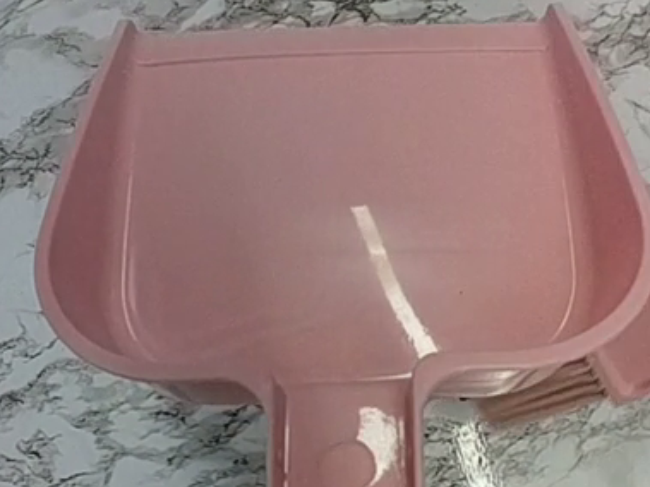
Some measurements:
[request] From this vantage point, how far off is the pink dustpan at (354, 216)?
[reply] Maybe 0.151m.
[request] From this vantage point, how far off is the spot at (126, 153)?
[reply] Maybe 0.160m.
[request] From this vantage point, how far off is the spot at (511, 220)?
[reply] Maybe 0.146m.
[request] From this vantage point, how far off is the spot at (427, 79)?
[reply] Maybe 0.166m.
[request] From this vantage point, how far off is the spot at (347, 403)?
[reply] Maybe 0.096m.
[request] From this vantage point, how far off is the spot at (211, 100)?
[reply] Maybe 0.167m.
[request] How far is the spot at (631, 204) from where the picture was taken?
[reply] Close to 0.117m.
